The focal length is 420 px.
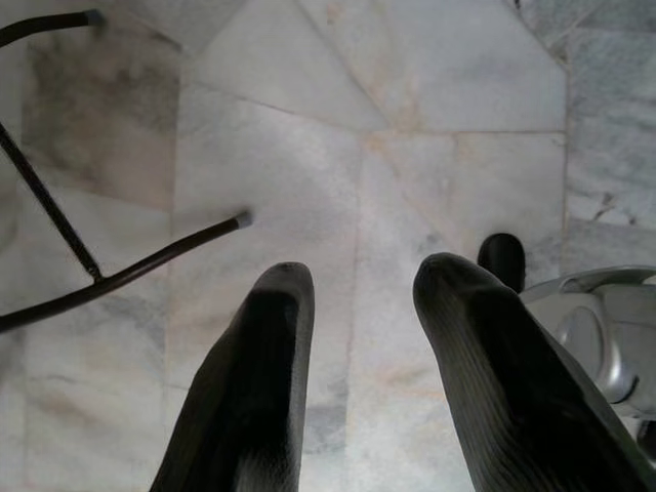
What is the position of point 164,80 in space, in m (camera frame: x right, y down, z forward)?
(-0.321, -0.323, 0.794)

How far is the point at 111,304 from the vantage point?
797mm

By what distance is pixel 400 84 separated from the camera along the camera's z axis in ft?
2.271

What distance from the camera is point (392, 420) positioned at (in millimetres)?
687

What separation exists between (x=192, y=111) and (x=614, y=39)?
2.355 ft

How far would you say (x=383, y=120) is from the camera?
2.285 feet

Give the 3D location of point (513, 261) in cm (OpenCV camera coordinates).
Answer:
(28.4, 2.2, 64.4)

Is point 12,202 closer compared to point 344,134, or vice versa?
point 344,134

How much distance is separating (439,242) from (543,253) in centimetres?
16.4

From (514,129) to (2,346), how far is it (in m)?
1.070

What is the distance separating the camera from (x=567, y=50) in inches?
25.53

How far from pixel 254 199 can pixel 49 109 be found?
1.696ft

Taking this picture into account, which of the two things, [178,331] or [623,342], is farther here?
[178,331]

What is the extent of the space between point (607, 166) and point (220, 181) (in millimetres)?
641

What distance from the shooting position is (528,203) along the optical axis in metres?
0.658

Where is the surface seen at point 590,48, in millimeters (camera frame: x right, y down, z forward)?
(409, -313, 643)

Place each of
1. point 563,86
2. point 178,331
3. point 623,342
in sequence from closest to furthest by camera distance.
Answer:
point 623,342, point 563,86, point 178,331

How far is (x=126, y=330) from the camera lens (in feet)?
2.585

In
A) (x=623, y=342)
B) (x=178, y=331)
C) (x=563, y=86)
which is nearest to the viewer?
(x=623, y=342)

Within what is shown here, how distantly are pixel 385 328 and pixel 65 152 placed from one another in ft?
2.441

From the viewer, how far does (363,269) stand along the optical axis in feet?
2.295

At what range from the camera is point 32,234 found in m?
0.855

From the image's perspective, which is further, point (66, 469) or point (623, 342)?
point (66, 469)
